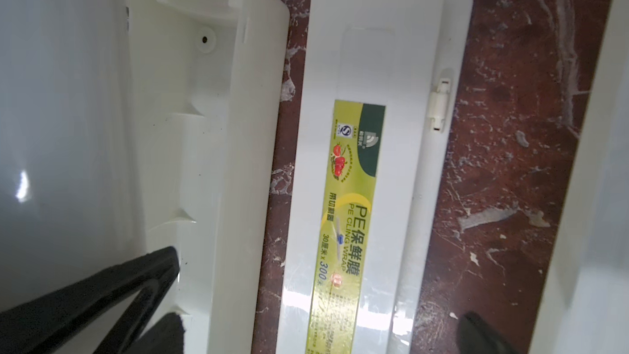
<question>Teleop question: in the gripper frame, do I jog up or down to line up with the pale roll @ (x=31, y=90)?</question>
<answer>up</answer>
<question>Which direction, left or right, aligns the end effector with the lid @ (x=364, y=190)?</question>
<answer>right</answer>
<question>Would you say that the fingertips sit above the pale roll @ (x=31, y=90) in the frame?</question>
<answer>no</answer>
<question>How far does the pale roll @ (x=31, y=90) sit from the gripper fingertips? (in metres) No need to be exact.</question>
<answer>0.11</answer>
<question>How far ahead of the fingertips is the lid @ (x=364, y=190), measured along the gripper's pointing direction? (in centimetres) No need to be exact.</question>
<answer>9</answer>
